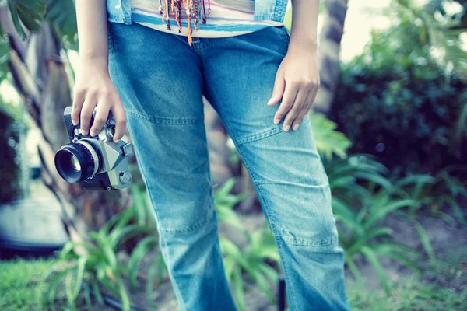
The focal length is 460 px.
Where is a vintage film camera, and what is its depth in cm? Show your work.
Location: (94, 157)
Endpoints: (64, 123), (129, 182)
Size in pixels = √((129 - 64)² + (182 - 123)²) = 88 px
Physical size ≈ 13.3 cm
Depth = focal length × physical size / size in pixels = 460 × 13.3 / 88 = 69.5 cm
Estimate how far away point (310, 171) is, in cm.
72.1
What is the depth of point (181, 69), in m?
0.740
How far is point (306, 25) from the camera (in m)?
0.716
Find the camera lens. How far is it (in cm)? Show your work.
Location: (78, 161)
Endpoints: (55, 165), (100, 157)
Size in pixels = √((100 - 55)² + (165 - 157)²) = 46 px
Physical size ≈ 6.8 cm
Depth = focal length × physical size / size in pixels = 460 × 6.8 / 46 = 68.0 cm
